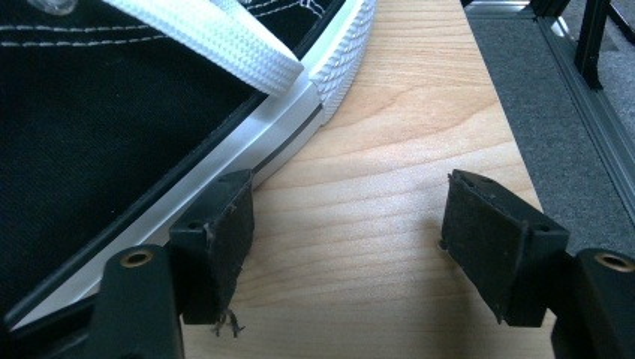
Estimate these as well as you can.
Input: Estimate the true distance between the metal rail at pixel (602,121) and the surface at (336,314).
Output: 118 centimeters.
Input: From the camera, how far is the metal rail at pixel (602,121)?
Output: 92 centimeters.
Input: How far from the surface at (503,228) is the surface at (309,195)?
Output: 6 centimeters.
